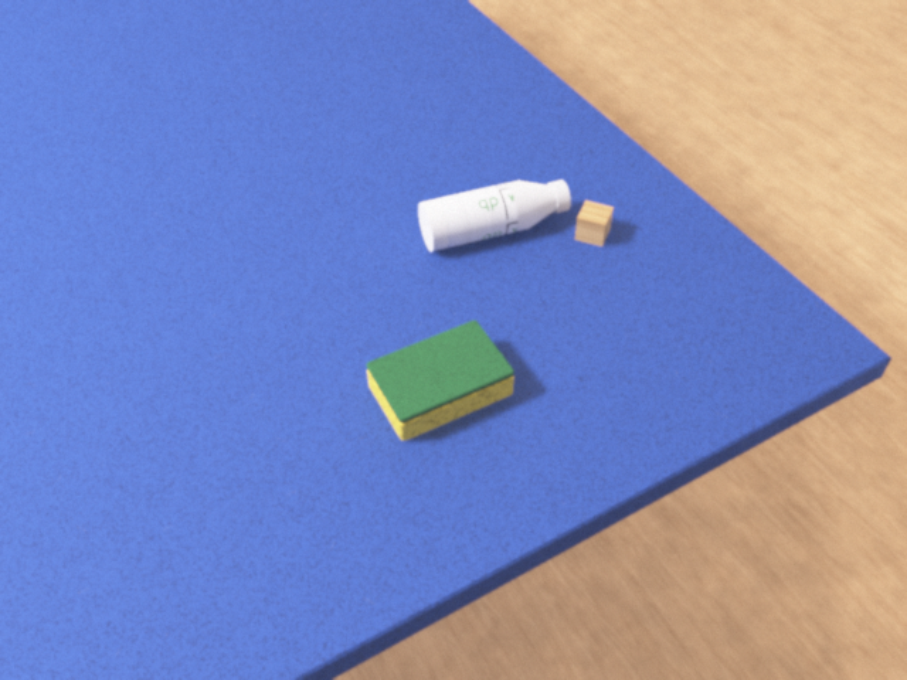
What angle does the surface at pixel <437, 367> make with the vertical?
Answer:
90 degrees
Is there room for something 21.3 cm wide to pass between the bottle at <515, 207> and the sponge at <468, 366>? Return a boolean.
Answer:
false
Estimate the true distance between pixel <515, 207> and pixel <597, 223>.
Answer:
7.9 cm
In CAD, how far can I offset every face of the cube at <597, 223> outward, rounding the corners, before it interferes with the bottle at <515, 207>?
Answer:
1.3 cm
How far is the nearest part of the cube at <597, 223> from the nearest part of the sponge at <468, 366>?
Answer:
16.5 cm
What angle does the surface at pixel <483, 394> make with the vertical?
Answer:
1 degree
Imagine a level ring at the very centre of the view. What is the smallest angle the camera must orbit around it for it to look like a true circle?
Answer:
42 degrees
